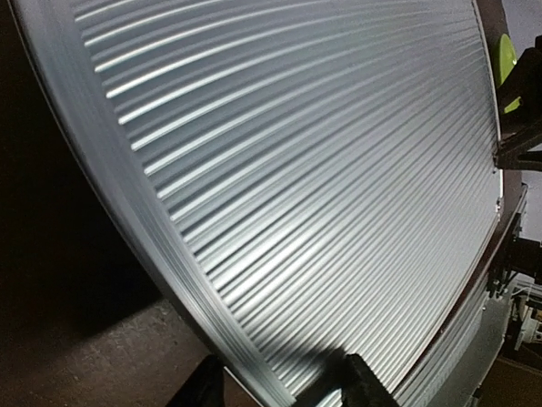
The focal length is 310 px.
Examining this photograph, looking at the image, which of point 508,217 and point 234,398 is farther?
point 508,217

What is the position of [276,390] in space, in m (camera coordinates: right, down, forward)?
(0.001, 0.052, 0.075)

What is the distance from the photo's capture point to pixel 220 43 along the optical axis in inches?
2.38

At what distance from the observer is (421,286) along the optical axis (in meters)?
0.113

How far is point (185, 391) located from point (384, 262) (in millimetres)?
73

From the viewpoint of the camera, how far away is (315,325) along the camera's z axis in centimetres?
8.1

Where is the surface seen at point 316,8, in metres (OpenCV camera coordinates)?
(0.012, -0.054, 0.073)

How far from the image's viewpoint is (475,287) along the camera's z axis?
0.355 metres

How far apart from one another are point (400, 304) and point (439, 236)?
0.036 meters

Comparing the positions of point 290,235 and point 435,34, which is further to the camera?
point 435,34

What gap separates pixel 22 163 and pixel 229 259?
0.081 meters

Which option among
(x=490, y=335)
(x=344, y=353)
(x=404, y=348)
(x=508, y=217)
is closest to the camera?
(x=344, y=353)

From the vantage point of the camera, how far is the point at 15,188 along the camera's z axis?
0.260 feet

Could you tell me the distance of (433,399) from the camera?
347 mm

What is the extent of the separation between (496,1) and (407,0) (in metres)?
0.481

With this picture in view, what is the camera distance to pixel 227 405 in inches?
5.52

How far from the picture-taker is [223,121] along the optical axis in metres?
0.063

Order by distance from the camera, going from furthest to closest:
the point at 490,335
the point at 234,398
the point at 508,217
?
1. the point at 490,335
2. the point at 508,217
3. the point at 234,398

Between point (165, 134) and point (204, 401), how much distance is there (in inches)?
2.60

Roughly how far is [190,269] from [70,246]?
0.064 m

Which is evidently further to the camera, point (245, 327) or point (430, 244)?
point (430, 244)

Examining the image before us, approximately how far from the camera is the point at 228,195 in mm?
65

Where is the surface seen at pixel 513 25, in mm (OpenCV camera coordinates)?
(448, -336, 379)
